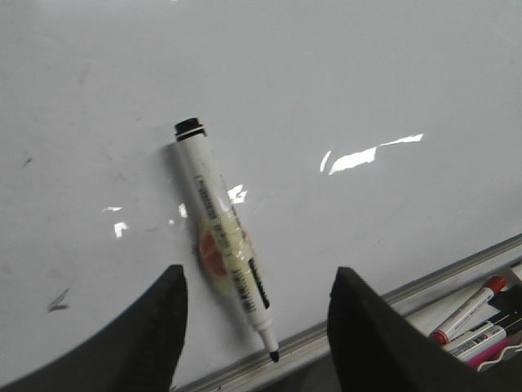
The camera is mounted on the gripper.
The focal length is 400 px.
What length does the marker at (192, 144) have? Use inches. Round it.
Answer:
5 in or so.
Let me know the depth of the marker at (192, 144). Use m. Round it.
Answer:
Approximately 0.21 m.
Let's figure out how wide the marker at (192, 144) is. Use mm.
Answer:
That'd be about 15 mm.
